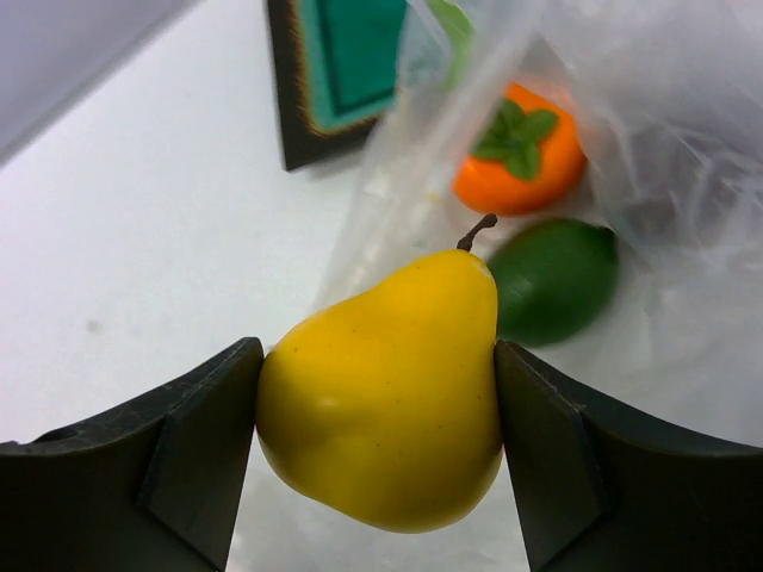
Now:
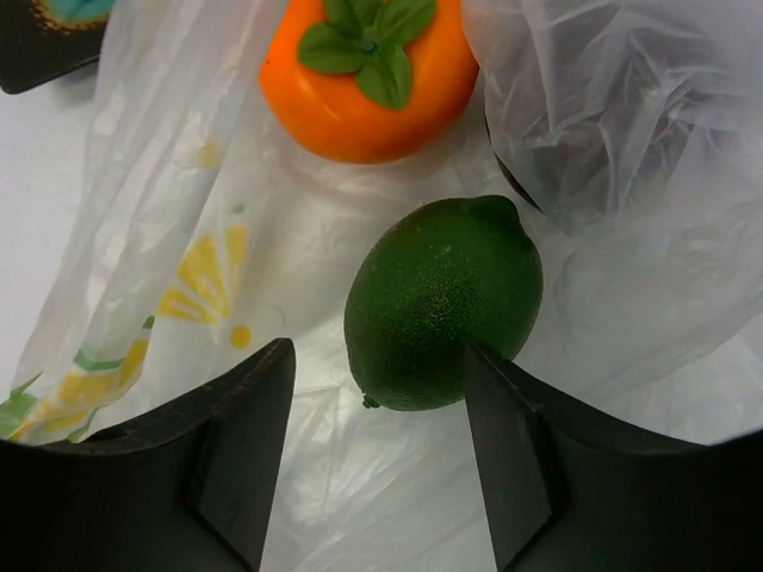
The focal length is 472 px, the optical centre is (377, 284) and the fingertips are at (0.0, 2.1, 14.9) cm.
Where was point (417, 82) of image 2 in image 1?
[544, 165]
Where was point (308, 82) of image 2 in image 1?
[473, 166]
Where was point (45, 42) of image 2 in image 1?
[310, 142]
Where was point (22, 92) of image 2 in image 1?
[291, 170]
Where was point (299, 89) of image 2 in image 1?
[468, 170]
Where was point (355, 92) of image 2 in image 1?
[503, 171]
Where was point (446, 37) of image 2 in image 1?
[563, 139]
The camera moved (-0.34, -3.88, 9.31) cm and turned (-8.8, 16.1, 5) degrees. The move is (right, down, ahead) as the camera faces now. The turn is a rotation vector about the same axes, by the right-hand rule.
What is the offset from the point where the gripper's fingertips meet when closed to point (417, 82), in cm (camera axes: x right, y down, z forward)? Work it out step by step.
Same point in image 1: (544, 165)
Lens distortion: small
With the camera's turn undone = (544, 165) rotated by (8.8, -16.1, -5) degrees = (396, 84)
Shift in x = 396 - 417 = -21 px
Pixels from centre = 396 - 377 = 19 px
Depth = (focal length * move right - pixels from centre * move ahead) / shift = (472 * (-0.34) - 19 * 9.31) / (-21) = (-160.48 - 176.89) / (-21) = -337.37 / (-21) = 16.1 cm
Right of the camera = (x - centre x) * depth / focal length = (417 - 377) * 16.1 / 472 = 1.4 cm
Down from the camera = (y - centre y) * depth / focal length = (82 - 284) * 16.1 / 472 = -6.9 cm
From the fingertips = (right, down, depth) - fingertips = (1.4, -6.9, 16.1) - (0.0, 2.1, 14.9) = (1.4, -9.0, 1.2) cm
Between the fingers? no
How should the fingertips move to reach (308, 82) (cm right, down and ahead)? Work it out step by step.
Same point in image 1: (473, 166)
Lens distortion: small, but the point shifts too little to triangulate reliably
Depth ≈ 16.1 cm
Right of the camera = (x - centre x) * depth / focal length = (308 - 377) * 16.1 / 472 = -2.4 cm
Down from the camera = (y - centre y) * depth / focal length = (82 - 284) * 16.1 / 472 = -6.9 cm
From the fingertips = (right, down, depth) - fingertips = (-2.4, -6.9, 16.1) - (0.0, 2.1, 14.9) = (-2.4, -9.0, 1.2) cm
Between the fingers? no
